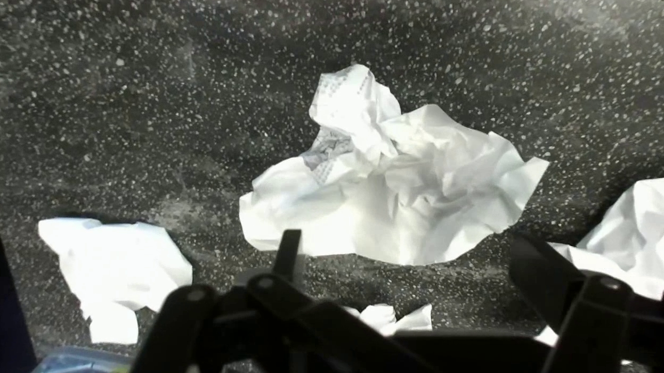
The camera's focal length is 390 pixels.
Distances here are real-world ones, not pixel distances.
point (x=5, y=224) to point (x=41, y=300) dist: 8.8 cm
real distance point (x=137, y=293) to point (x=361, y=146): 23.7 cm
point (x=207, y=111)-point (x=5, y=224) closer to camera: point (x=207, y=111)
point (x=470, y=315) depth (from camera): 32.4 cm
